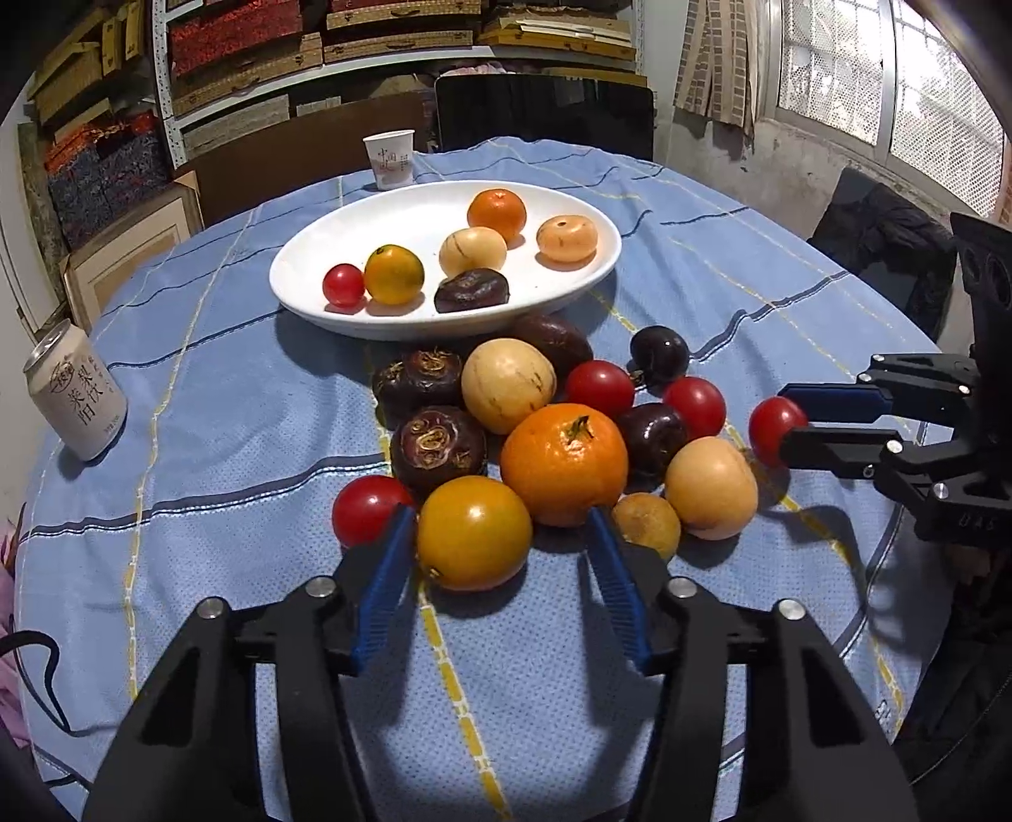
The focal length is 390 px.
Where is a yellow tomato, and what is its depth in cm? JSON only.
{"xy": [473, 533], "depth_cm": 10.8}
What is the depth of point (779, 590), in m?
0.112
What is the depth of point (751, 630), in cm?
6.2
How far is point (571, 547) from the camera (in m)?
0.138
